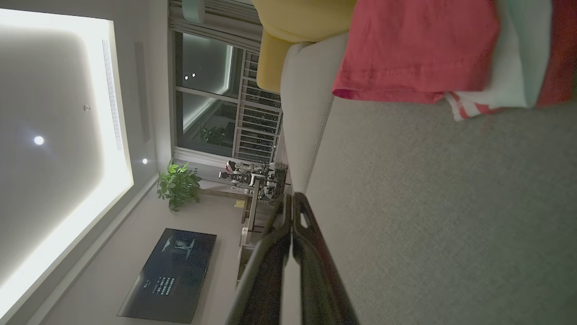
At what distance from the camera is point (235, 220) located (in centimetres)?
366.0

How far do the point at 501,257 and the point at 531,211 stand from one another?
0.097 feet

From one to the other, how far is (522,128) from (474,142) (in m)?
0.026

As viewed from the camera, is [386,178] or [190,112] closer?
[386,178]

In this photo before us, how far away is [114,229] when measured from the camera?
2.922 meters

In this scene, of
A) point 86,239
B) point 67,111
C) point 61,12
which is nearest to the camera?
point 61,12

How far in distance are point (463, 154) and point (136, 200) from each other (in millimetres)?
4159

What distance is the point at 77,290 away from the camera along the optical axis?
7.500 ft

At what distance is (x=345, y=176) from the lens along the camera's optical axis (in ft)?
0.959

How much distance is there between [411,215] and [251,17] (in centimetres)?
387.3

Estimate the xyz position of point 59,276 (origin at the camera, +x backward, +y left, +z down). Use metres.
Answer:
(-2.241, 2.436, 1.029)

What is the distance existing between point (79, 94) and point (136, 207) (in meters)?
1.779

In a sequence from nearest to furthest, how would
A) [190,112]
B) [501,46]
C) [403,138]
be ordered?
[501,46]
[403,138]
[190,112]

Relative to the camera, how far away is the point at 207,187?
13.323 ft

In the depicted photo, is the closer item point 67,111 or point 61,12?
point 61,12

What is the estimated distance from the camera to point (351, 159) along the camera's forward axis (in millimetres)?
284

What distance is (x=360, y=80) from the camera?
0.596 ft

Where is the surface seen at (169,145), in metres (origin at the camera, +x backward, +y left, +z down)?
(-4.031, 2.170, -0.643)

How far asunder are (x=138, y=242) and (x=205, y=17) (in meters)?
3.308

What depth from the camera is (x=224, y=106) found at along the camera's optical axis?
4.042 meters

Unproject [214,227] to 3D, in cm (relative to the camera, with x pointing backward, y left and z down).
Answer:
(-343.4, 115.0, 73.4)

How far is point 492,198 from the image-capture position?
0.124 meters

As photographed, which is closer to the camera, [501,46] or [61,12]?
[501,46]
